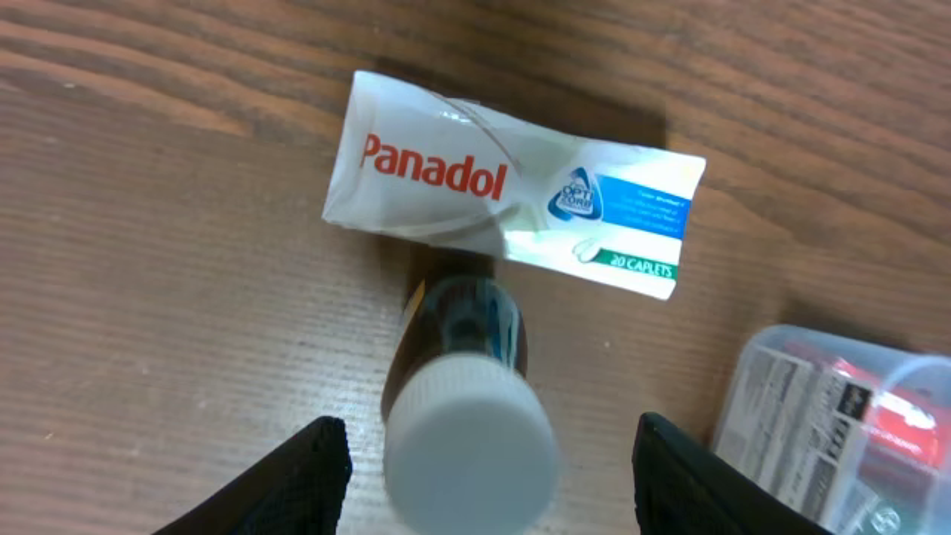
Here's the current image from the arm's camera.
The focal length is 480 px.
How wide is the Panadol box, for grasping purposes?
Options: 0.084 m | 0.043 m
0.043 m
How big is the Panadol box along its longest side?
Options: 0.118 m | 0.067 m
0.118 m
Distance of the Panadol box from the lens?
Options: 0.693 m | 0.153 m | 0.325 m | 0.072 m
0.153 m
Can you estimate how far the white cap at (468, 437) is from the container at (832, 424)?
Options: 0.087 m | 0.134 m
0.134 m
